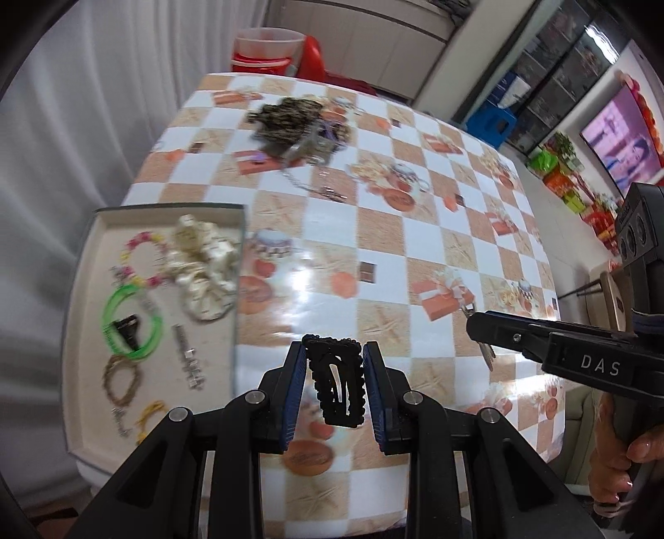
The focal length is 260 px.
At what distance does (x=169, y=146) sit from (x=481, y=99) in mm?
1886

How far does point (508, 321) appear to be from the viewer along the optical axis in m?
0.13

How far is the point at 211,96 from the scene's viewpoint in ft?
1.16

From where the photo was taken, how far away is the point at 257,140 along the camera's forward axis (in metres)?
0.34

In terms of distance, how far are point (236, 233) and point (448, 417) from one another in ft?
0.88

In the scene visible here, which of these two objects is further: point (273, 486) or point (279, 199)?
point (279, 199)

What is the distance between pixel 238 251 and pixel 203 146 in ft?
0.72

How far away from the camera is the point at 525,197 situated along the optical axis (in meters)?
0.49

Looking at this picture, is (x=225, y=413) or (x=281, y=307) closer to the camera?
(x=225, y=413)

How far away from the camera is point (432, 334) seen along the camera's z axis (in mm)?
293

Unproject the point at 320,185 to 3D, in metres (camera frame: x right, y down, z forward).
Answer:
(-0.019, -0.133, 0.331)

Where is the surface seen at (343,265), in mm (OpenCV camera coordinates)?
(11, -21, 296)

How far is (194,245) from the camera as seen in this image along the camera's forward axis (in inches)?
8.72

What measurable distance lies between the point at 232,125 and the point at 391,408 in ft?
1.45

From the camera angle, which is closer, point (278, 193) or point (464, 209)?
point (278, 193)

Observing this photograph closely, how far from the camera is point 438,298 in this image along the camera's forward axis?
314mm

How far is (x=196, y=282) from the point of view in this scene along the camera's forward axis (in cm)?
22.0
